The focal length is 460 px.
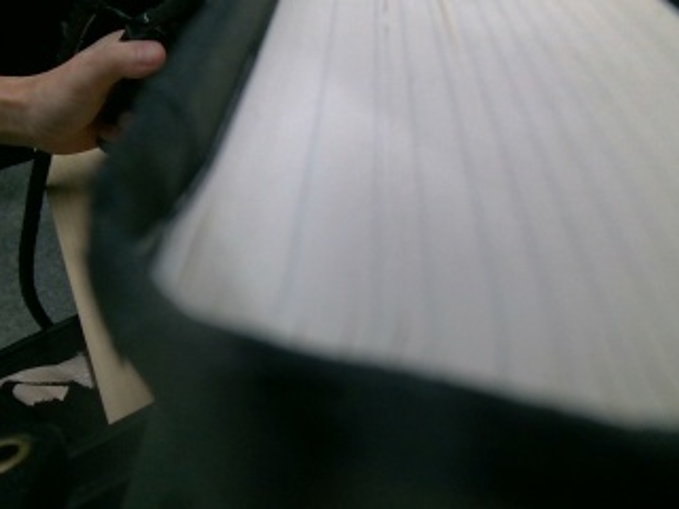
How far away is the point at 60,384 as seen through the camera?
0.333 m

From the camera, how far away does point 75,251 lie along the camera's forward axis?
329mm

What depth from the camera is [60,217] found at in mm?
356

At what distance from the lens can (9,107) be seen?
1.100ft

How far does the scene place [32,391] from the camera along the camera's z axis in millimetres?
326

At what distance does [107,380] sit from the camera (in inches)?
10.19
